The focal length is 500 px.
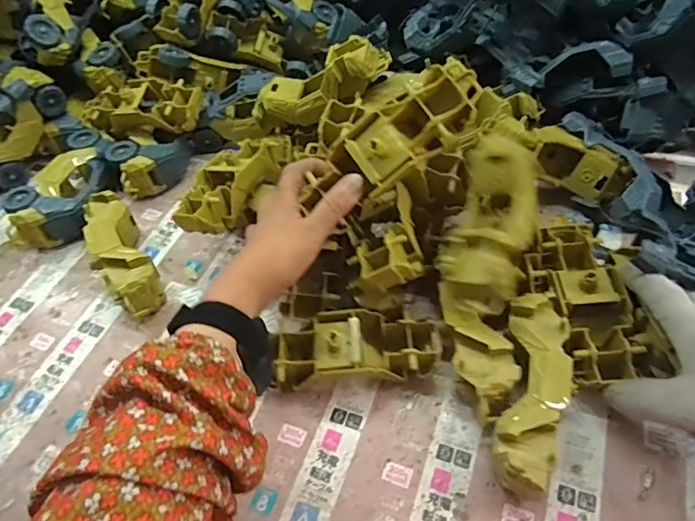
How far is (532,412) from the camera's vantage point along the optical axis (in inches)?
14.53

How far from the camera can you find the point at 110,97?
654 mm

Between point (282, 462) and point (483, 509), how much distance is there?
0.166 metres

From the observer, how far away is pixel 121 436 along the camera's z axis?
0.874 ft

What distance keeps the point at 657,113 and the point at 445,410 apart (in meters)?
0.375

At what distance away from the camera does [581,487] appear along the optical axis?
0.387 m

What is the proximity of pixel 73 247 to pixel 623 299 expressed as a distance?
594 mm

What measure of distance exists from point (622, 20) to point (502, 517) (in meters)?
0.508

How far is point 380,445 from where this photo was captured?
0.422 m

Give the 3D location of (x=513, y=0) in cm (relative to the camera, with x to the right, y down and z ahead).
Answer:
(18.7, -29.2, 55.7)

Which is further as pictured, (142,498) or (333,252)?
(333,252)

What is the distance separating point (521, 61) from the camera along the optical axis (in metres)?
0.543

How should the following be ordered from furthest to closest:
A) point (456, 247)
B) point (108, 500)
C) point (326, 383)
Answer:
point (326, 383)
point (456, 247)
point (108, 500)

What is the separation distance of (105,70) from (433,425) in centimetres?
59.8

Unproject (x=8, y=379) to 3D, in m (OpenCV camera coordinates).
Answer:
(-0.333, 0.117, 0.495)

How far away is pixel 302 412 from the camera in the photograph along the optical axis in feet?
1.467

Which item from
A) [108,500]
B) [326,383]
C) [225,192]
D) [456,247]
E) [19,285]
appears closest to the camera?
[108,500]

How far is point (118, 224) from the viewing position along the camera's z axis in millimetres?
549

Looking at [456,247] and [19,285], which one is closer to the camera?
[456,247]

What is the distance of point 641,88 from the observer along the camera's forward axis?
1.686ft

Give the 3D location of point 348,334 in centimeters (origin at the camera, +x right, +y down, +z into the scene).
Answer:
(0.1, 6.4, 43.2)

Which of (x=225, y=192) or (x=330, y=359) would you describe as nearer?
(x=330, y=359)

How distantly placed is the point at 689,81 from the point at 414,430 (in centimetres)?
48.3
